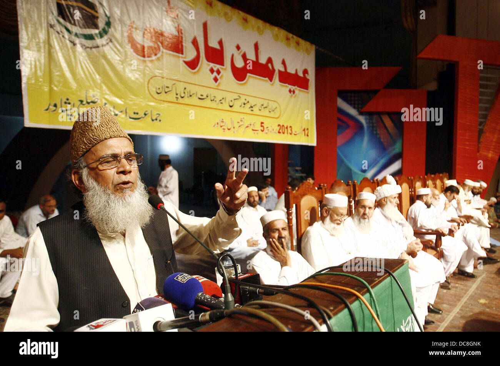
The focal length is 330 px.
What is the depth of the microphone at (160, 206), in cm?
100.6
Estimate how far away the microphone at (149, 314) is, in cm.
79.1
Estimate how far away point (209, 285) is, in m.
1.048
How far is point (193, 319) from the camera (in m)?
0.801
